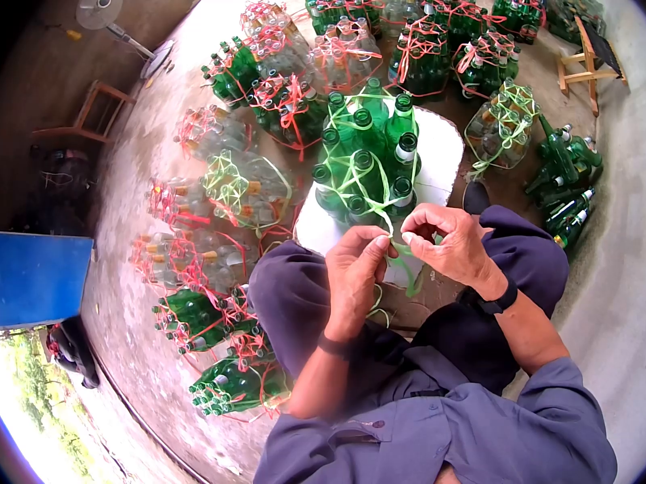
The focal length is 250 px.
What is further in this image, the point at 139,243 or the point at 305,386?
the point at 139,243

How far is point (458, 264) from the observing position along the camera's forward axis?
0.250 m

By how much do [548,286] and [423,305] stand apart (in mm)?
523

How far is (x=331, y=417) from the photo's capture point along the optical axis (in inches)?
12.81

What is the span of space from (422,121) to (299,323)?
55.5 cm

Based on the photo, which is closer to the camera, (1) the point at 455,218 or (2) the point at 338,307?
(1) the point at 455,218

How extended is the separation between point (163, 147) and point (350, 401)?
4.906ft

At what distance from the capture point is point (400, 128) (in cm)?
41.9

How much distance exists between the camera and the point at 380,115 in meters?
0.432

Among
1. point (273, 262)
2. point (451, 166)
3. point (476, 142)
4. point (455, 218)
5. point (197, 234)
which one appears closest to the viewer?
point (455, 218)

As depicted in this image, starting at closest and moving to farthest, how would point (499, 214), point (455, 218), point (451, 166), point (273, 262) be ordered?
1. point (455, 218)
2. point (273, 262)
3. point (499, 214)
4. point (451, 166)

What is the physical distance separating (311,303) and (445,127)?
1.770 ft

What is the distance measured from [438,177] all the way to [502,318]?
15.32 inches

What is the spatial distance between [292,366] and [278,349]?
0.044m

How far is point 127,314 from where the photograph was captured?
1206mm

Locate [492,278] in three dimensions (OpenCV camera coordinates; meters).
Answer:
(0.206, 0.046, 0.251)

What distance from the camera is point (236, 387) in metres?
0.736

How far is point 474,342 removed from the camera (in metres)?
0.358

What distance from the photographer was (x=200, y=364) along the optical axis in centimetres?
97.6

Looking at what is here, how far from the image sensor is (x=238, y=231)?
95.0cm

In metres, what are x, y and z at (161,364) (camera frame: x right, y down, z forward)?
(-0.944, 0.699, 1.082)

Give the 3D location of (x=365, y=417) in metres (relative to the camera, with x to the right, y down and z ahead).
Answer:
(0.056, 0.255, 0.293)
